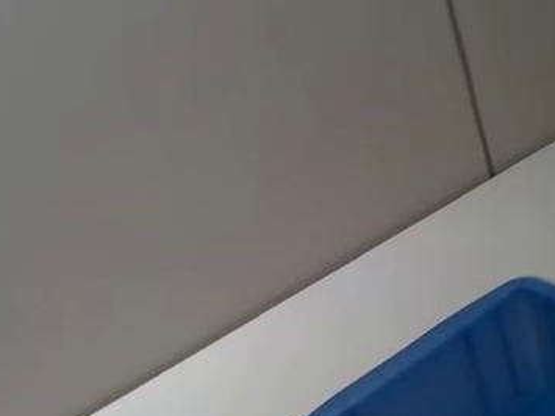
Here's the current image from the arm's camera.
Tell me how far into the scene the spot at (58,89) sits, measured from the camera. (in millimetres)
461 millimetres
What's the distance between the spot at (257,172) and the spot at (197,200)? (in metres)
0.055 metres
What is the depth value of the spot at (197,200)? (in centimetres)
51.0 centimetres
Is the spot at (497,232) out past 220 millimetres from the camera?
yes
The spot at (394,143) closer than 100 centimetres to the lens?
yes
